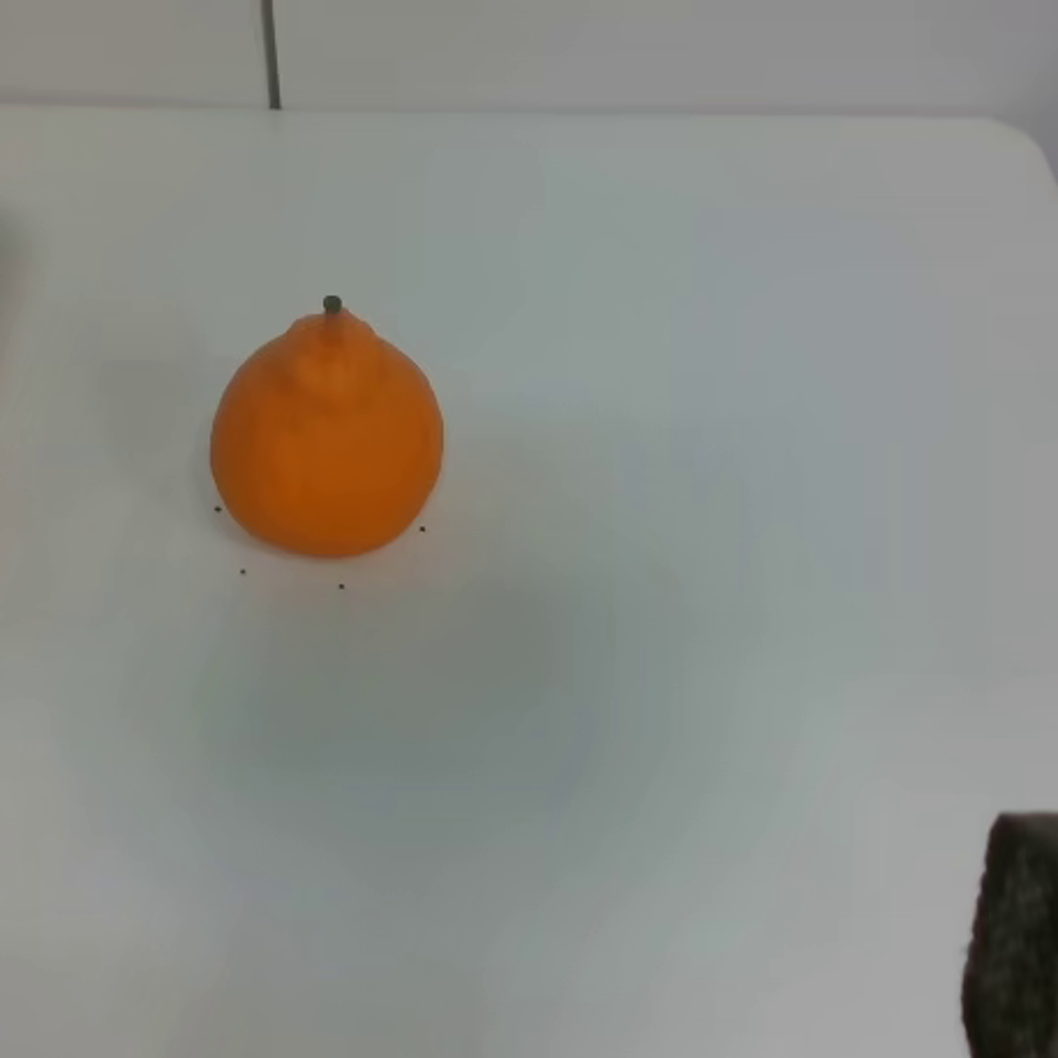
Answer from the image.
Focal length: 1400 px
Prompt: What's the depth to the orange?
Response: It's roughly 45.5 cm from the lens.

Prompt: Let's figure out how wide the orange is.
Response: It's about 8.1 cm across.

